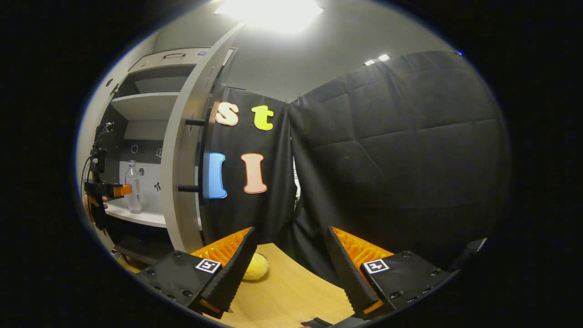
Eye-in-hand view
Work out which of the surface at (300,99) and the surface at (370,88) is closer to the camera.
=> The surface at (370,88).
Between the surface at (355,205) and the surface at (236,221), what's closest to the camera?
=> The surface at (355,205).
Please report the distance between the lens and the surface at (260,118). Answer in cm.
=> 104.4 centimeters.
Pick the farther one: the surface at (321,119) or the surface at (358,192).
=> The surface at (321,119).
What's the as-the-crow-flies distance from the surface at (370,88) to the surface at (300,99)? Answer in cm.
=> 61.1 centimeters.
